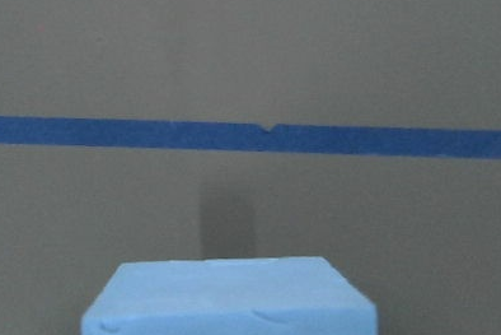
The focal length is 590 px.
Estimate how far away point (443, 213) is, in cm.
20.9
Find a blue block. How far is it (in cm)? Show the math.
Location: (225, 327)
Endpoints: (82, 327), (375, 327)
Size in the image = 375 - 82 = 293 px
True size ≈ 6.7 cm
Depth = focal length · true size / size in the image = 590 · 6.7 / 293 = 13.5 cm
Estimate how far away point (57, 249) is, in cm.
21.3
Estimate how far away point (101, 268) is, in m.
0.212
